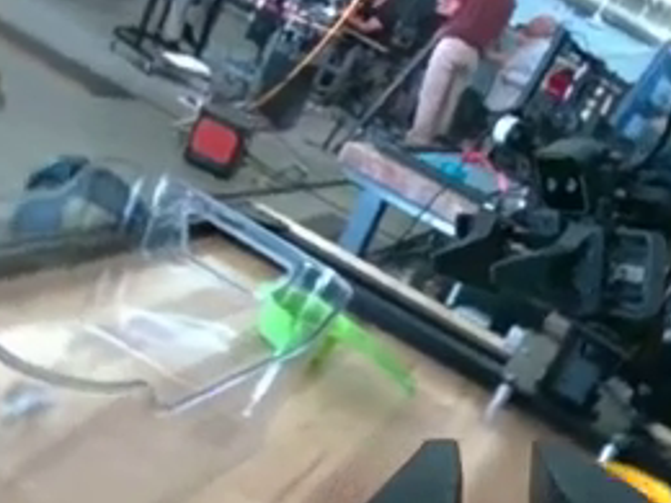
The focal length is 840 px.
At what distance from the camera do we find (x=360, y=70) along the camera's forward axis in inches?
175.68

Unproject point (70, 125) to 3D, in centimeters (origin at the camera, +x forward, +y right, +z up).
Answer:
(405.6, -119.6, 56.8)

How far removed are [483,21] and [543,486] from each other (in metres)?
4.343

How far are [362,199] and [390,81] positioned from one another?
8.185 ft

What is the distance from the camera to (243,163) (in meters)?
4.325

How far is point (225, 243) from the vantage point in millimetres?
819

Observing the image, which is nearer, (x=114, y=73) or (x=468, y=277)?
(x=468, y=277)

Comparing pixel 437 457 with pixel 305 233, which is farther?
pixel 305 233

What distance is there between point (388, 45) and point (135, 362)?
4042 millimetres

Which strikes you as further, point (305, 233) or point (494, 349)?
point (305, 233)

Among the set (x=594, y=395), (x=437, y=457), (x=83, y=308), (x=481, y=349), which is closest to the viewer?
(x=437, y=457)

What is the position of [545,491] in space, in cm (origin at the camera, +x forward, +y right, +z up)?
(9.0, 2.4, -2.7)

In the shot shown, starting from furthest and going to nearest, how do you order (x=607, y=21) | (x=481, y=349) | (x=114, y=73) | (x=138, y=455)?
(x=114, y=73) → (x=607, y=21) → (x=481, y=349) → (x=138, y=455)

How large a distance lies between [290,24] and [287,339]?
4.112 metres

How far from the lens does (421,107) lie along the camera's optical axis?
13.629ft

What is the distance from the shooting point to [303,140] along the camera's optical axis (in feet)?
15.200

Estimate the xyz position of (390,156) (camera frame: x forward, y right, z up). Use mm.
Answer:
(2021, 138, 224)

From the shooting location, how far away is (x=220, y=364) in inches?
22.56

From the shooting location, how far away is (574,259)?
1.800 feet

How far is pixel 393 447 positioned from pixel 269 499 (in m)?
0.141

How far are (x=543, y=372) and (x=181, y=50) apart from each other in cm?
434.5

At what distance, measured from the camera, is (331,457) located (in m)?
0.515

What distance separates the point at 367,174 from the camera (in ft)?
6.520
